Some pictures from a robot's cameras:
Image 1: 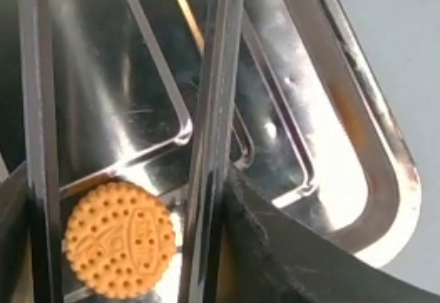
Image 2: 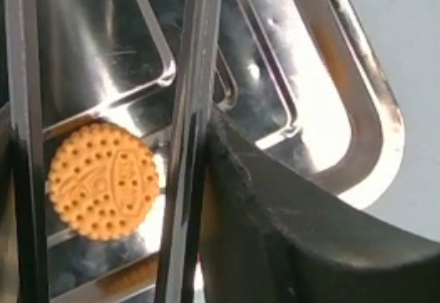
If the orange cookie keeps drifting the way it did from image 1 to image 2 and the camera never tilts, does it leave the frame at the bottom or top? top
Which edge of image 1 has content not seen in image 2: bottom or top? top
